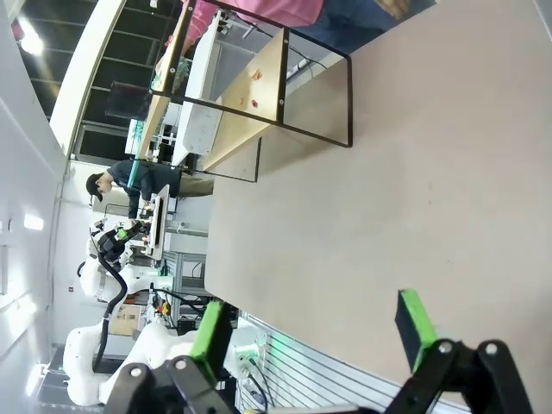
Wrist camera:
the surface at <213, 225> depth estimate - 47.0 in
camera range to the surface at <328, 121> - 24.9 in
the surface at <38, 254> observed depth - 142.1 in
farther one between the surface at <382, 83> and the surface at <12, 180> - the surface at <12, 180>
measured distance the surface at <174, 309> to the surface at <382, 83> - 89.2 in
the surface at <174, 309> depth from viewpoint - 89.7 in
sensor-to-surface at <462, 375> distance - 3.2 in
